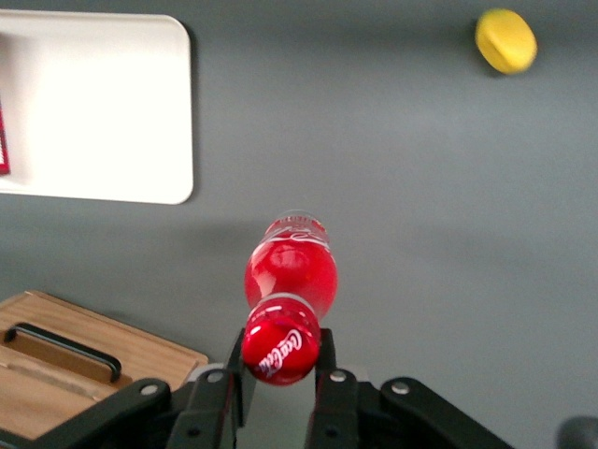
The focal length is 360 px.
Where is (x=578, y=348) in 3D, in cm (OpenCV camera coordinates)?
(45.4, 20.4, 58.8)

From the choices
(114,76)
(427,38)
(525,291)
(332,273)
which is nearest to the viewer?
(332,273)

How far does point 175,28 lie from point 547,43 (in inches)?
20.25

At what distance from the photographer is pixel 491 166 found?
0.527 m

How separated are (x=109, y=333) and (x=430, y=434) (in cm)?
63.6

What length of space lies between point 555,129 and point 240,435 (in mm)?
735

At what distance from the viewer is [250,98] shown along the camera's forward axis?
52.6cm

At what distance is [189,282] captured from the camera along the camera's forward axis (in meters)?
0.604

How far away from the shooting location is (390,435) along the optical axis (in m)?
0.097

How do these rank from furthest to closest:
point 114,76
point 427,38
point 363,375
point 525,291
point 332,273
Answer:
point 525,291
point 114,76
point 427,38
point 332,273
point 363,375

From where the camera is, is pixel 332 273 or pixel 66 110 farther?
pixel 66 110

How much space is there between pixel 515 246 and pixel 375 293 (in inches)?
8.96

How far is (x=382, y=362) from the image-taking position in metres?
0.617

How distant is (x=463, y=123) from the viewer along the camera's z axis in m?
0.516

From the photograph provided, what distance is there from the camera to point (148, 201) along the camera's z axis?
57.3 centimetres

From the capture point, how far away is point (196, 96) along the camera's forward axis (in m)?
0.530

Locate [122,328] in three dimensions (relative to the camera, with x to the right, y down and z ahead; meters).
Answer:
(-0.313, 0.180, 0.620)

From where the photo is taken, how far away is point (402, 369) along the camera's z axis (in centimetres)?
61.7

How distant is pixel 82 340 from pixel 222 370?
0.570 meters

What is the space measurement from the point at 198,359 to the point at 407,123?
515 mm

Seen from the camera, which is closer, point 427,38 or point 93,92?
point 427,38

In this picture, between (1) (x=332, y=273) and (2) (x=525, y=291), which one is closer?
(1) (x=332, y=273)

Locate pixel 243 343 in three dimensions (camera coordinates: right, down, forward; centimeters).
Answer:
(-2.1, 4.2, 12.8)
